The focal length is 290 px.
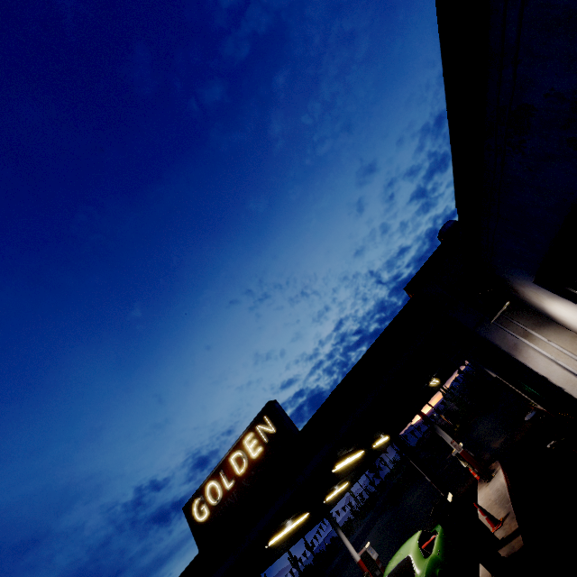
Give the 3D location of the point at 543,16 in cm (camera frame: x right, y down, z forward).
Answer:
(132, -141, 150)

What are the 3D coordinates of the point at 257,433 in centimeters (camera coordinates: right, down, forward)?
(-106, 495, 988)

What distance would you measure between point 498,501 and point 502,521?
1.87 metres

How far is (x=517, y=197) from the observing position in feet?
9.41

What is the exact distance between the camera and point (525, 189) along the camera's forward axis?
2.69 m

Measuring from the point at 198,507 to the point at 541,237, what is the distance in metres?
12.5

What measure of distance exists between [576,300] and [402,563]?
27.6 ft

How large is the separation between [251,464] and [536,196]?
408 inches

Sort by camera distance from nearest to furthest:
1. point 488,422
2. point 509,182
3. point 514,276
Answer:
point 509,182
point 514,276
point 488,422

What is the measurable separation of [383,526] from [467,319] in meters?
33.2

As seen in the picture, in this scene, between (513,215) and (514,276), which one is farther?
(514,276)

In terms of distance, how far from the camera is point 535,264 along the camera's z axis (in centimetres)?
379

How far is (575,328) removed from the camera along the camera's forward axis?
4.73 meters

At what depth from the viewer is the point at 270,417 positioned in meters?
9.77

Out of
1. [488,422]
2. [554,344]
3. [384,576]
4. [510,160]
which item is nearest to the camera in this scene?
[510,160]

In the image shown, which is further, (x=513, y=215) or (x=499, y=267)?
(x=499, y=267)

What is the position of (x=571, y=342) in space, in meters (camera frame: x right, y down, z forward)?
(4.81, 0.91, 4.91)

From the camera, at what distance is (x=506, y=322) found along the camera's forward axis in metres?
5.45

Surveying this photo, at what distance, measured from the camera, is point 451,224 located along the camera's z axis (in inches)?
277

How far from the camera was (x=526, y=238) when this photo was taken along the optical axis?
3393 millimetres

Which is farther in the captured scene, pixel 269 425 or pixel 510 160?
pixel 269 425

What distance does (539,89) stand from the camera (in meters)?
1.82

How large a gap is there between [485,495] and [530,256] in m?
12.6
